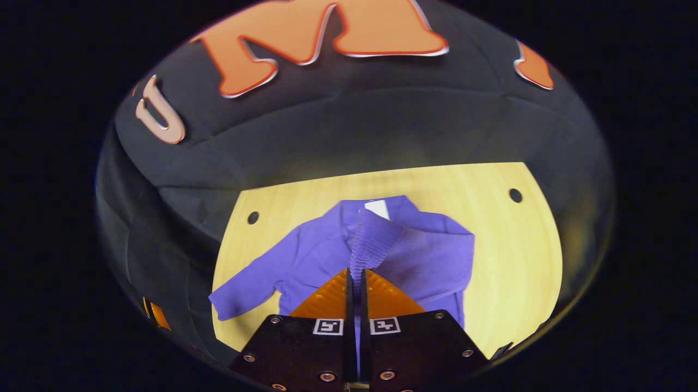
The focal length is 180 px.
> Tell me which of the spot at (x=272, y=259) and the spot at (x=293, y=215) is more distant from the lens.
the spot at (x=293, y=215)
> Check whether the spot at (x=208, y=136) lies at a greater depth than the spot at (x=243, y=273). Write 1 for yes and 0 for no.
0
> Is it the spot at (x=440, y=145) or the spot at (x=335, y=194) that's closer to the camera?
the spot at (x=440, y=145)
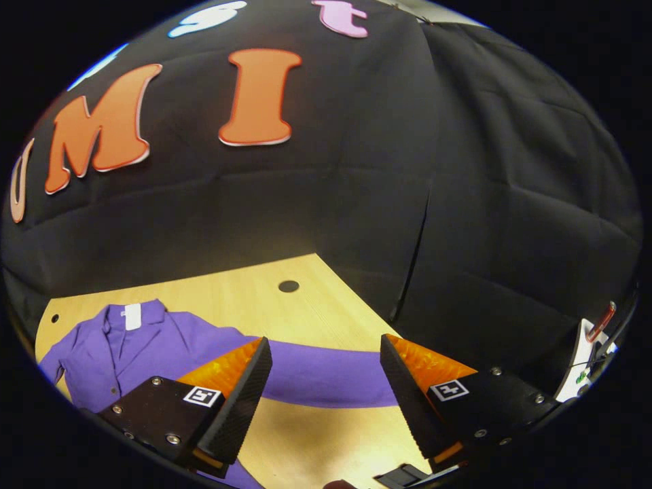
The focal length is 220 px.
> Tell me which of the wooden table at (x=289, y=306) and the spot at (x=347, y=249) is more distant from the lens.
the spot at (x=347, y=249)
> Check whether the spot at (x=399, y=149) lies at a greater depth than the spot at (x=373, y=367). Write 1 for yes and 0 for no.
1
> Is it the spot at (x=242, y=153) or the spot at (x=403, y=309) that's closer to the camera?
the spot at (x=242, y=153)
